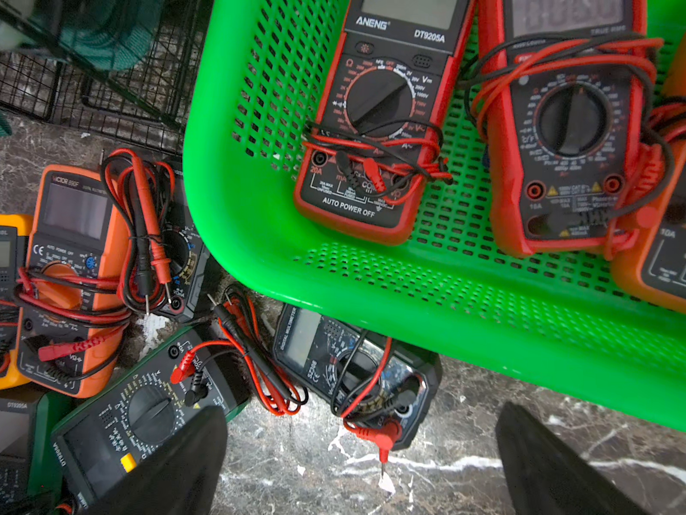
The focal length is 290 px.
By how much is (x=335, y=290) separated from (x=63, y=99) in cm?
34.8

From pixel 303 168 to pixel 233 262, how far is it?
0.083 meters

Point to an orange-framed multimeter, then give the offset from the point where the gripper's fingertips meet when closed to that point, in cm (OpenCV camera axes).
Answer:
(72, 276), offset (-21.4, -3.7, 14.1)

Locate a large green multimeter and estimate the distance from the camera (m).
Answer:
[143, 414], 0.242 m

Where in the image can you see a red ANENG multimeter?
(380, 112)

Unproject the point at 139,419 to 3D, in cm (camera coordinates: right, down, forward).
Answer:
(-16.4, 12.3, 24.4)

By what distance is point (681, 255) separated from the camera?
15.6 centimetres

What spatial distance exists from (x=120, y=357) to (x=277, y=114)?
0.257 meters

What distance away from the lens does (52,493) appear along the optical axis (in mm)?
268

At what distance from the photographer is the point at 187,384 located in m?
0.238

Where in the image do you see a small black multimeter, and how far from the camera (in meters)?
(353, 374), 0.195 meters

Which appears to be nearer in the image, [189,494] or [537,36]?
[189,494]

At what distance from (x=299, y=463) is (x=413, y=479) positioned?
94 mm

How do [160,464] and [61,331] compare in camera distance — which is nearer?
[160,464]

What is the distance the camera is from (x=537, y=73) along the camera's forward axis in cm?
15.8

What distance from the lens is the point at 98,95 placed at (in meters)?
0.289

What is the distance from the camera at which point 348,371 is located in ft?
0.644

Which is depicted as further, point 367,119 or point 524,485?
point 367,119

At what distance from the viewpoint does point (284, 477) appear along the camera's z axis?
24.8cm

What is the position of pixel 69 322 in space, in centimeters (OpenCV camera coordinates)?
(-20.6, 4.6, 23.1)

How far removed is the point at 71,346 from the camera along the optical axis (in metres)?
0.231

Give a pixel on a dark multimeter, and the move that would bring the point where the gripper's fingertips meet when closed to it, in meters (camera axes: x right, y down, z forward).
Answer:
(186,259), offset (-0.129, -0.050, 0.140)
